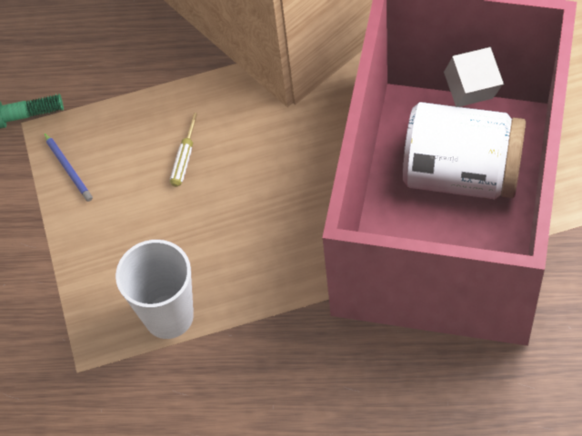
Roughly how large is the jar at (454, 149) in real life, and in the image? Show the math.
Actual span: about 11.6 cm
Opposite edges: (405, 143), (520, 159)
Apparent span = sqrt((520 - 405)^2 + (159 - 143)^2) = 116 px
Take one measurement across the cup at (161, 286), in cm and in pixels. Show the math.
Actual span: about 6.9 cm
Opposite edges: (132, 308), (189, 266)
Apparent span = sqrt((189 - 132)^2 + (308 - 266)^2) = 71 px
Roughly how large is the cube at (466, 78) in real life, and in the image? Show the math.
Actual span: about 5.4 cm
Opposite edges: (448, 85), (497, 69)
Apparent span = sqrt((497 - 448)^2 + (85 - 69)^2) = 52 px
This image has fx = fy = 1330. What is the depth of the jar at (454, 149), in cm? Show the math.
Distance from the camera = focal length * actual span / apparent span = 1330 * 11.6 / 116 = 133.0 cm
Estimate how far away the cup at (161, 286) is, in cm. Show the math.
Distance from the camera = focal length * actual span / apparent span = 1330 * 6.9 / 71 = 129.3 cm
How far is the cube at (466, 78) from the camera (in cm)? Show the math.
Distance from the camera = focal length * actual span / apparent span = 1330 * 5.4 / 52 = 138.1 cm
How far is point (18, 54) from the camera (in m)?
1.540
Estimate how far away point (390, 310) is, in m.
1.310
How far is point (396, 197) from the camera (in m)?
1.409
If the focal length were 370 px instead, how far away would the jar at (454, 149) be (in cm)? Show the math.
Distance from the camera = focal length * actual span / apparent span = 370 * 11.6 / 116 = 37.0 cm
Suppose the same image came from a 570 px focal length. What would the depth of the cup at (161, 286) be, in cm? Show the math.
Distance from the camera = focal length * actual span / apparent span = 570 * 6.9 / 71 = 55.4 cm
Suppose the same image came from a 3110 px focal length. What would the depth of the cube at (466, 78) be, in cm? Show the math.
Distance from the camera = focal length * actual span / apparent span = 3110 * 5.4 / 52 = 323.0 cm
